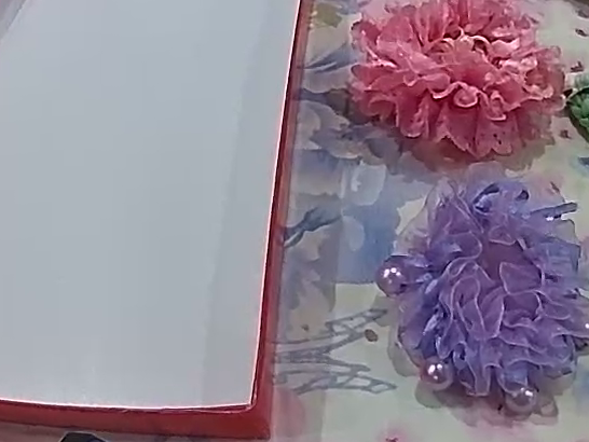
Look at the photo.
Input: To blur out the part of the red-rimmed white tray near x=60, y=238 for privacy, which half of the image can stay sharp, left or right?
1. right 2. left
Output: 1
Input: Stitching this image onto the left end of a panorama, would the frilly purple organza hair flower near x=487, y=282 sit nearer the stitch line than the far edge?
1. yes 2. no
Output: 1
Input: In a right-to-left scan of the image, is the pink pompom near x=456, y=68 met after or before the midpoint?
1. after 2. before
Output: 2
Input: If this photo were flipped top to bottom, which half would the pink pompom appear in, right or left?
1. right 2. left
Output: 1
